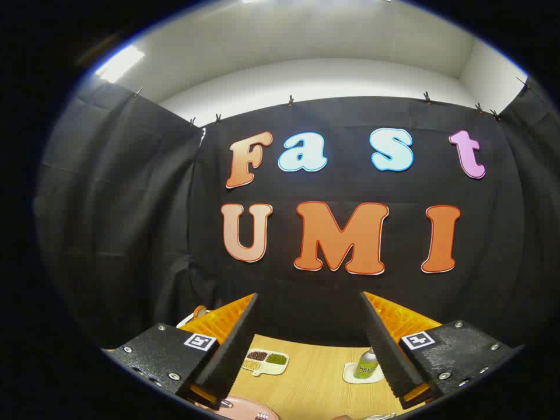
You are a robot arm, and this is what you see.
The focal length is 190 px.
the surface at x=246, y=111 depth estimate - 105.7 cm
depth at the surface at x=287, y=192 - 82.6 cm
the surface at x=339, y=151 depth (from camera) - 75.4 cm
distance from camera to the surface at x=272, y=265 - 80.2 cm
